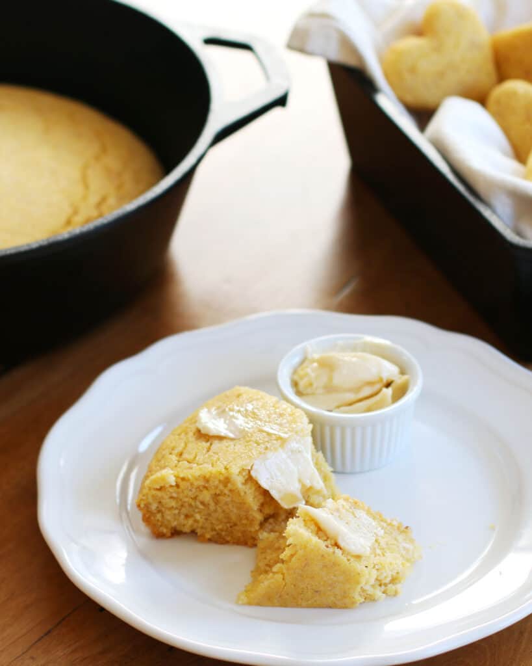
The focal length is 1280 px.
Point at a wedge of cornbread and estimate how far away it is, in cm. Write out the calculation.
Location: (232, 470)
Edge pixels: (139, 508), (310, 438)
Apparent size = sqrt((310 - 139)^2 + (508 - 438)^2) = 185 px
Real size ≈ 8.6 cm
Depth = focal length * real size / apparent size = 1280 * 8.6 / 185 = 59.5 cm
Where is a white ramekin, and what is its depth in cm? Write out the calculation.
Location: (356, 428)
Edge pixels: (317, 338), (388, 462)
Apparent size = sqrt((388 - 317)^2 + (462 - 338)^2) = 143 px
Real size ≈ 7.0 cm
Depth = focal length * real size / apparent size = 1280 * 7.0 / 143 = 62.7 cm
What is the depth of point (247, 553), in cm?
59.1
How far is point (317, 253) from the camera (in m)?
0.800
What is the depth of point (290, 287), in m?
0.775
